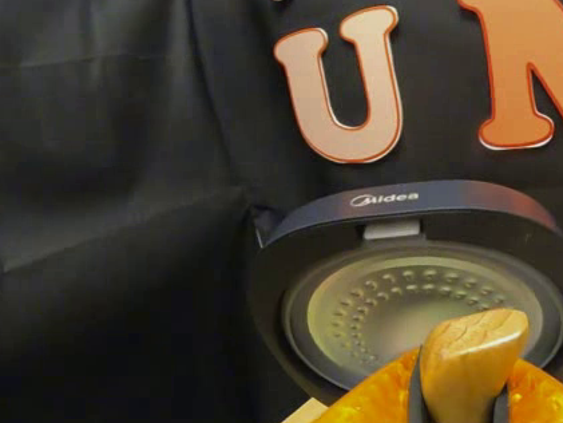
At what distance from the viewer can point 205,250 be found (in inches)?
39.13

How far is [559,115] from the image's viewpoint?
516 millimetres

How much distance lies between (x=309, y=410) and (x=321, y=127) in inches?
23.84

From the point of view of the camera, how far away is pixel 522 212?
193 mm

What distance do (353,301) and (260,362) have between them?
0.865m

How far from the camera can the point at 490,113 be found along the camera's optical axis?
595 millimetres

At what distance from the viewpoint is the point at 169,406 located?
34.31 inches

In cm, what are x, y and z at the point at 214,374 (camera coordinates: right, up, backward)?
(-19.4, -43.4, -96.9)

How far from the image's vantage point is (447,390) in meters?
0.099

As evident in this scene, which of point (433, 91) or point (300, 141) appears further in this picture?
point (300, 141)

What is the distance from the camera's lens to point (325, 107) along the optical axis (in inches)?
33.02

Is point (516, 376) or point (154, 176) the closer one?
point (516, 376)

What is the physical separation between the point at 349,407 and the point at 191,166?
0.946 metres

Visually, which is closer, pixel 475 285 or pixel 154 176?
pixel 475 285

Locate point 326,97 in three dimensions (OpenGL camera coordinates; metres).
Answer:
(0.083, 0.256, -0.825)

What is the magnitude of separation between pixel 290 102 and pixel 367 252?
757mm

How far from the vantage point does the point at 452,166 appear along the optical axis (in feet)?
2.216

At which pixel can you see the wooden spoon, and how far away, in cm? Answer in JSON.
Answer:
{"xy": [470, 372], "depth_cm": 9.6}
